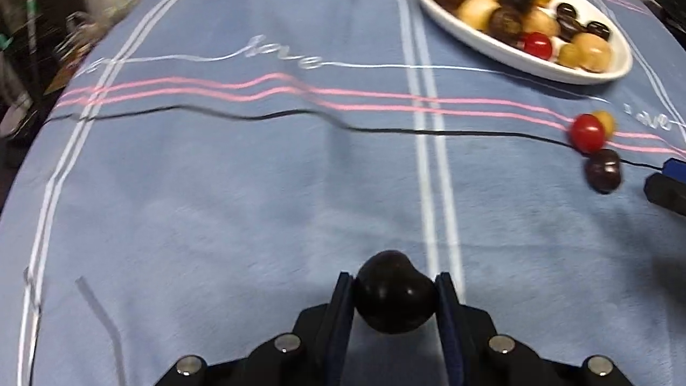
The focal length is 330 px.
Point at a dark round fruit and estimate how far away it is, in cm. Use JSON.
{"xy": [394, 296], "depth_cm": 10.8}
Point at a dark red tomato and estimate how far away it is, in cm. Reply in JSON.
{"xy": [586, 132], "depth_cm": 22.0}
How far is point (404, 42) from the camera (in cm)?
27.3
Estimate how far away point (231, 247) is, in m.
0.17
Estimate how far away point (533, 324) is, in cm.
16.3
